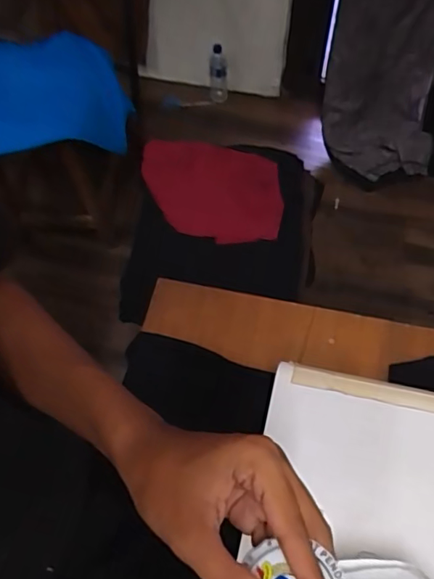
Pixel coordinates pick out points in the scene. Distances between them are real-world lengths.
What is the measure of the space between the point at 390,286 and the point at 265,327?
43.48 inches

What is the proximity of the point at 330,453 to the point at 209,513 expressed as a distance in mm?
287

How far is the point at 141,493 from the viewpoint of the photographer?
309mm

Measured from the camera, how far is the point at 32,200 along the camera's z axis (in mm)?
1746

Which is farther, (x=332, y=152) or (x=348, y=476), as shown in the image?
(x=332, y=152)

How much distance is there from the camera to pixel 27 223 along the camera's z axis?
175.6 cm

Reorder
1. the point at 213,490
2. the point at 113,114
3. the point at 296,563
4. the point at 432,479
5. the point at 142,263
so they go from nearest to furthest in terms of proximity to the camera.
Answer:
1. the point at 296,563
2. the point at 213,490
3. the point at 432,479
4. the point at 113,114
5. the point at 142,263

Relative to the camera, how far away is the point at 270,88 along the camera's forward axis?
2.08 m

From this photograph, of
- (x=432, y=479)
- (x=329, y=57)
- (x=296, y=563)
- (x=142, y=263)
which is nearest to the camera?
(x=296, y=563)

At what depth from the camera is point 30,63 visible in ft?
4.70

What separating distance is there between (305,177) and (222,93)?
0.96 metres

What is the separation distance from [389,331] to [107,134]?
97.7 centimetres

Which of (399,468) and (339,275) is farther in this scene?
(339,275)

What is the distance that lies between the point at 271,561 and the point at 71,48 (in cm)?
139.7

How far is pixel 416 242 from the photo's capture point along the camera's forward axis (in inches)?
72.12

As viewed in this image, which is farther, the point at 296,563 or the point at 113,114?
the point at 113,114

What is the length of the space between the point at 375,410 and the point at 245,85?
1.77m

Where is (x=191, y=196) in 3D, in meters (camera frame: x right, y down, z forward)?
(-0.054, -0.197, 1.148)

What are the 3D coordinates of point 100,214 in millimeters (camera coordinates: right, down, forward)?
(-372, -238, 1729)

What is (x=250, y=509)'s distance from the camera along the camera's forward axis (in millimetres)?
313

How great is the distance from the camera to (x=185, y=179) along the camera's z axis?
3.830ft

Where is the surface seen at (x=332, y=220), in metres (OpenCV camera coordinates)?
(0.399, -0.236, 1.838)

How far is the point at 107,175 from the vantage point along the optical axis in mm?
1703
